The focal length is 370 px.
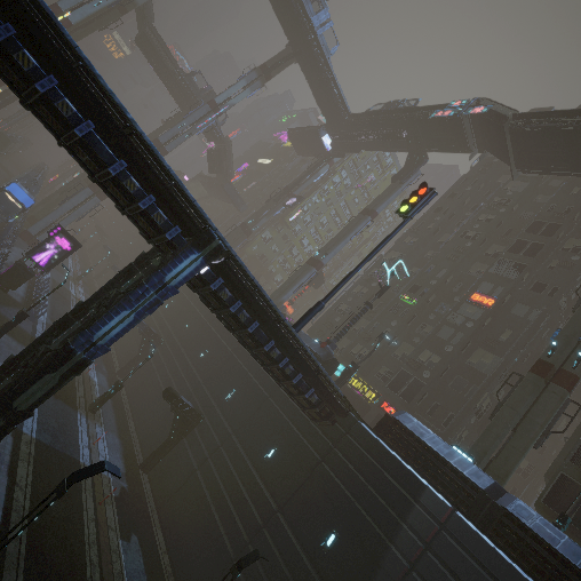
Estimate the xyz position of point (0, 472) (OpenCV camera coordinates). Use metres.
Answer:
(-11.39, 7.10, 15.19)

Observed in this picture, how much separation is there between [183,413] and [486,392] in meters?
23.3

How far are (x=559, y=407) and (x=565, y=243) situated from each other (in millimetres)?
21830

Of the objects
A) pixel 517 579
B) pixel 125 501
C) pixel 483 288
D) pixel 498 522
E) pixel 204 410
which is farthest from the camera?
pixel 483 288

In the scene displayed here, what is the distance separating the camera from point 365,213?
42430mm

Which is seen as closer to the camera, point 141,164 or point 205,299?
point 141,164

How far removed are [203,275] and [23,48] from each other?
824 centimetres

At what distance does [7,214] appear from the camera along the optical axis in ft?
119

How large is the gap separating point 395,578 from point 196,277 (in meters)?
14.0

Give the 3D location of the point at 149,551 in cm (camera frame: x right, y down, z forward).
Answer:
(-704, 1297, 1948)

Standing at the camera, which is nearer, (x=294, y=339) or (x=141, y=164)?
(x=141, y=164)

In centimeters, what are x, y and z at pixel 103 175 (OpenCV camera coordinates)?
(-580, -360, 1123)

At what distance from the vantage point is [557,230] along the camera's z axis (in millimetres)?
34055

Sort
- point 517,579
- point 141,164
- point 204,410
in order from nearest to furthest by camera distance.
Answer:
point 141,164
point 517,579
point 204,410

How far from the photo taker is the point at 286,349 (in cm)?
1706

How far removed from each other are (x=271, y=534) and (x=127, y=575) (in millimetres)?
6382

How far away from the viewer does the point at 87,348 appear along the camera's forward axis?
1284 cm

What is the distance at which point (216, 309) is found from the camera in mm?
15256

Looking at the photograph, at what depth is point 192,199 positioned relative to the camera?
1196 cm

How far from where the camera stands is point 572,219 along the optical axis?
34709 mm

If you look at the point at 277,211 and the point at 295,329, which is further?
the point at 277,211

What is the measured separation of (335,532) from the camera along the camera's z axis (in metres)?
17.4

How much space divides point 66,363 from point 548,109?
205 ft
